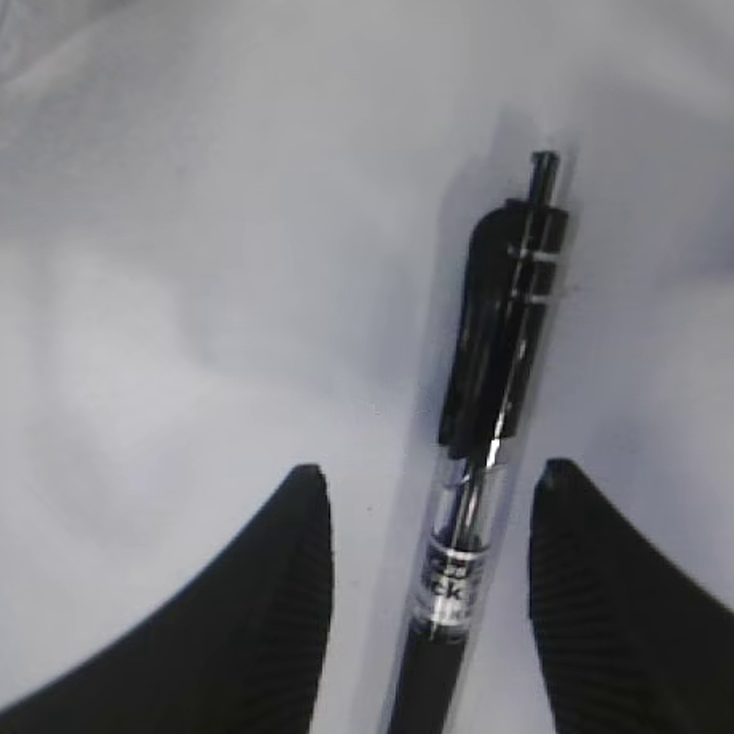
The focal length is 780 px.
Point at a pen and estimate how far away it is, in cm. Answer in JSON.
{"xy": [517, 243], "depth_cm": 13.4}
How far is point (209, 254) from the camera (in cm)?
15.1
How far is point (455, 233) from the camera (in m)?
0.144
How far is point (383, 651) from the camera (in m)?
0.164
